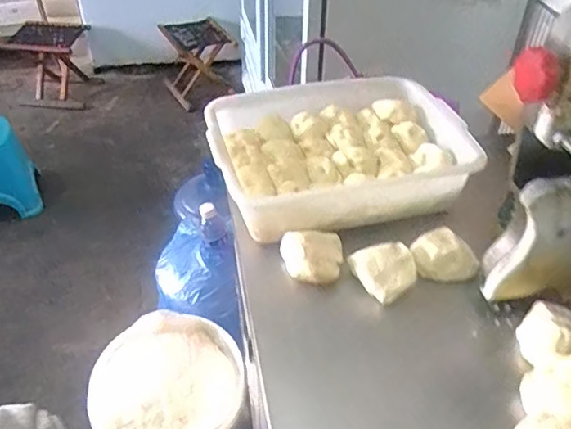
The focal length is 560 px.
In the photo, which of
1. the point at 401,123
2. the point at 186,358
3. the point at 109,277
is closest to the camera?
the point at 401,123

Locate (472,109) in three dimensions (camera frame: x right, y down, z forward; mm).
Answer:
(509, -286, 1532)

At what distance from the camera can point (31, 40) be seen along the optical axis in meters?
2.523

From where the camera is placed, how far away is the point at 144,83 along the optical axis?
2.773m

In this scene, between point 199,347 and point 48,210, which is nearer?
point 199,347

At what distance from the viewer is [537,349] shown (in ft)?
1.990

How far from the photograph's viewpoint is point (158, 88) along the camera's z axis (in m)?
2.813

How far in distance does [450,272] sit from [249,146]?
342 mm

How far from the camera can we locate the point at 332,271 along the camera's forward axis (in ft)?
2.252

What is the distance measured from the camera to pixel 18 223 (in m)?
1.954

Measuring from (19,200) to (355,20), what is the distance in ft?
4.319

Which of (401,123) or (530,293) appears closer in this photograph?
(530,293)

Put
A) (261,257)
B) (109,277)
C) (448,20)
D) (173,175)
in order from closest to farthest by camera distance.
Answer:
(261,257), (448,20), (109,277), (173,175)

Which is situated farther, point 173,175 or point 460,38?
point 173,175

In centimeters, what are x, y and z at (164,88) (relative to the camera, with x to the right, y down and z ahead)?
(-61.0, -63.4, 282.0)

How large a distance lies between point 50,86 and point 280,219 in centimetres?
232.7

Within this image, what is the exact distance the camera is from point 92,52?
2644 millimetres

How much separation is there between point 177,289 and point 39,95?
1.794m

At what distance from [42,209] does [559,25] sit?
1.909 meters

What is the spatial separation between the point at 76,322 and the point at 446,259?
1333 mm

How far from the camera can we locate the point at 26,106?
2587 millimetres

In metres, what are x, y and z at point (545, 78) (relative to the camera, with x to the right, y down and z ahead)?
(0.210, -0.110, 0.454)

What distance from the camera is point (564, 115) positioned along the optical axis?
48.8 centimetres
